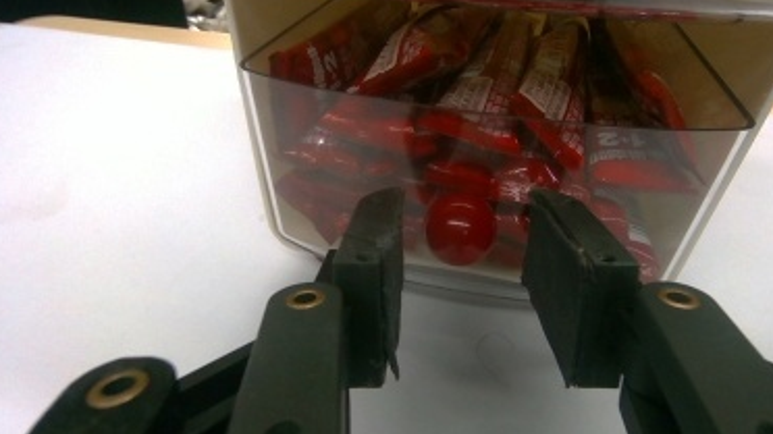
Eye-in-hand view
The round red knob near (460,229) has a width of 1.6 centimetres.
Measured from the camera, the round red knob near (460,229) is 10.1 centimetres away.
